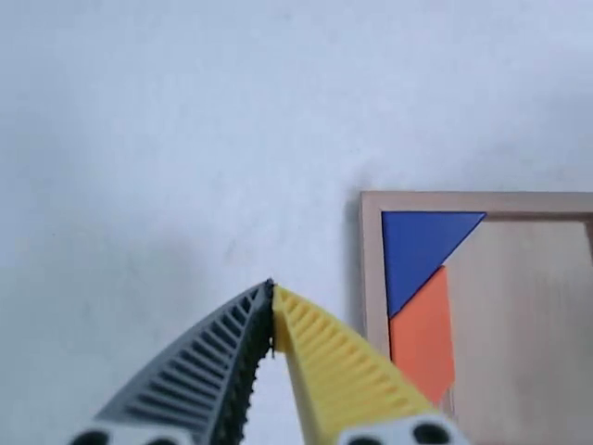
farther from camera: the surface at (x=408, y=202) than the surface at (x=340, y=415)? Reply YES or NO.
YES
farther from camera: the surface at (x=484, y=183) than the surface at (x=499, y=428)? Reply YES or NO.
YES
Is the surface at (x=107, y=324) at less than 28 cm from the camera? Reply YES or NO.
YES
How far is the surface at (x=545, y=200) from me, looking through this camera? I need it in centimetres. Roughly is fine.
It's about 19 cm away.
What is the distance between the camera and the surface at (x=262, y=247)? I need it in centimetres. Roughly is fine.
19 cm, roughly.
